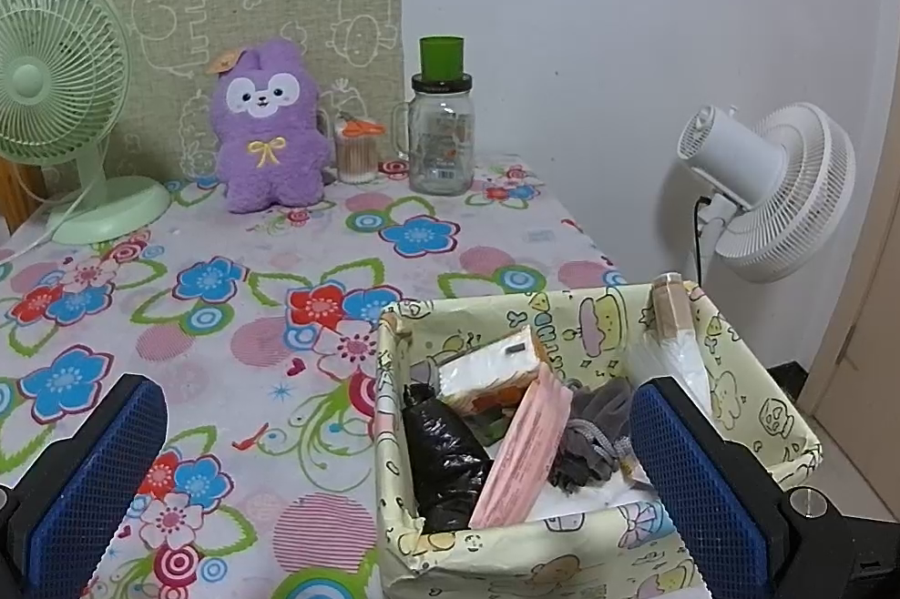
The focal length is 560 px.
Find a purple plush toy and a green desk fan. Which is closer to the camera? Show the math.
Purple plush toy: at (271, 142), depth: about 64.3 cm
Green desk fan: at (38, 51), depth: about 46.8 cm
Compare the depths: 46.8 < 64.3
Closer: green desk fan
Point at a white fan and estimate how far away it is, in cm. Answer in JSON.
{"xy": [782, 175], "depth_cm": 66.8}
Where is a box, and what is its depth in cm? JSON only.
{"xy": [525, 573], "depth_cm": 17.1}
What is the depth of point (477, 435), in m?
0.285
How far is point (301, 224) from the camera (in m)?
0.623
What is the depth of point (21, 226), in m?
0.647
